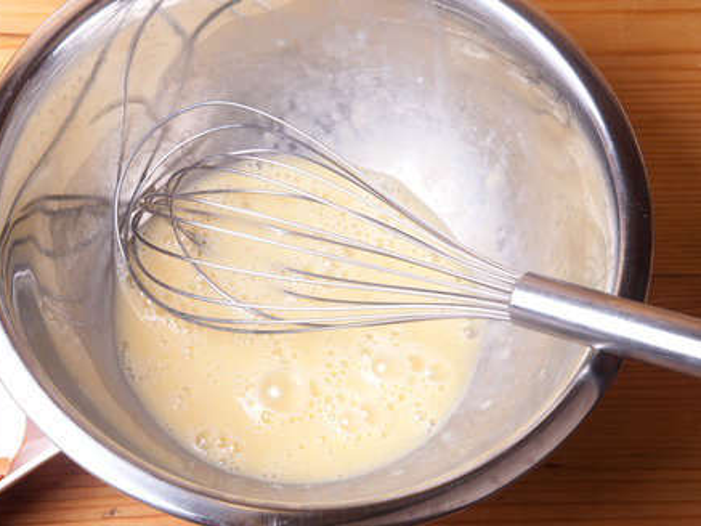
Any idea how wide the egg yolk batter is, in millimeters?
About 127 mm.
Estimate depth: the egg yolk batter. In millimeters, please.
About 482 mm.
